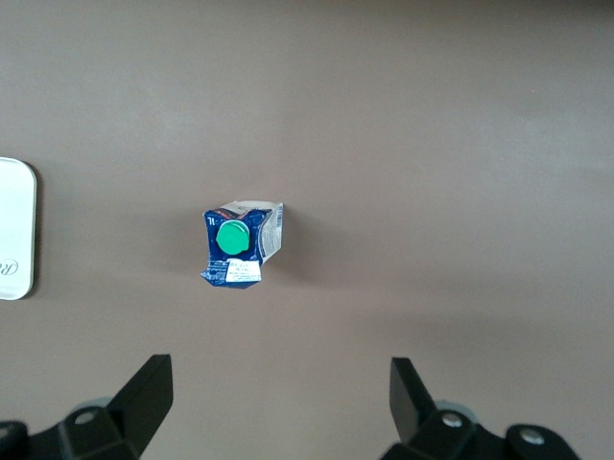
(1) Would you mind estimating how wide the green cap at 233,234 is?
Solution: That'd be about 1.3 in.
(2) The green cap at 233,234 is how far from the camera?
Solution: 14.2 in.
